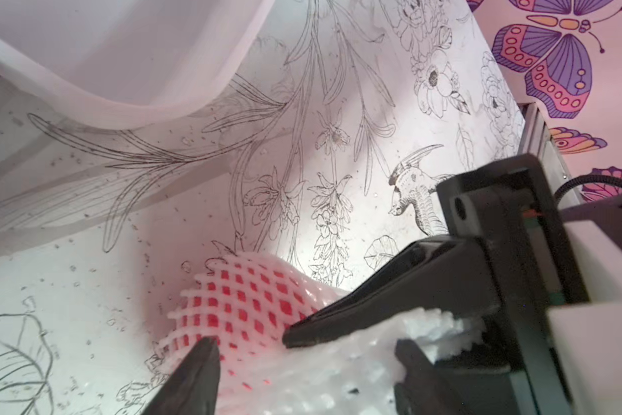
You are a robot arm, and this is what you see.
1. Need the left-right offset of the sixth small red apple near 240,308 wrt the fingertips.
(1) right: 3.2 centimetres
(2) left: 3.2 centimetres
2
2. Does the TCP fall short of the sixth small red apple near 240,308 after 2 centimetres along its heading?
(1) Yes
(2) No
1
